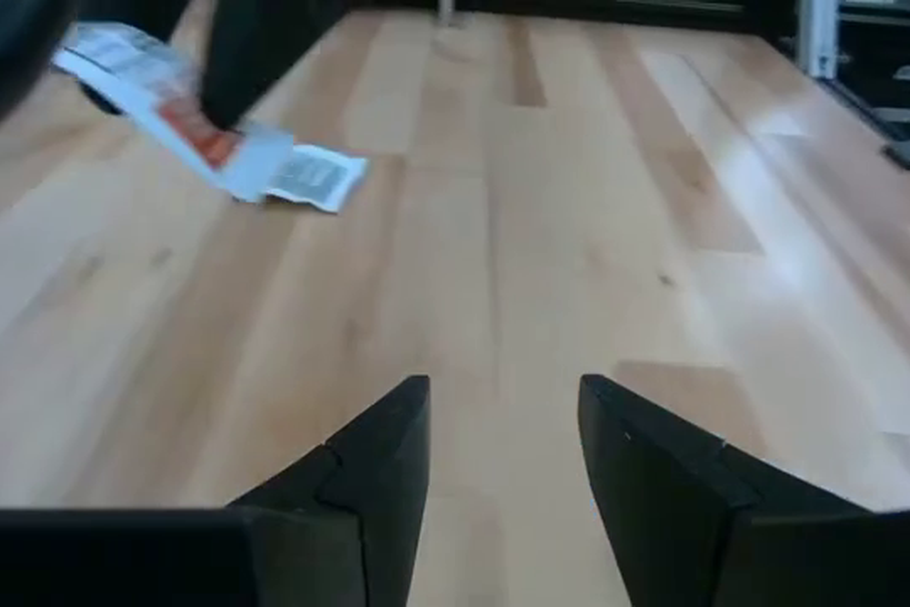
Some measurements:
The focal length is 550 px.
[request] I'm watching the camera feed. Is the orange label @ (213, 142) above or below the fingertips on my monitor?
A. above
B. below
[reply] A
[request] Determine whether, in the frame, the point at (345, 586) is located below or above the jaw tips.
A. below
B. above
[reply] A
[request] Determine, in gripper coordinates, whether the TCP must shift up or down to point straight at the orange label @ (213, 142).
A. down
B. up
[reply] B
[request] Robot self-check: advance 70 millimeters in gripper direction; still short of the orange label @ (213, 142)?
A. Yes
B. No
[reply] B
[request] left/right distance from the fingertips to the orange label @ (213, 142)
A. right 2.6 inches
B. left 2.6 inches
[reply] B
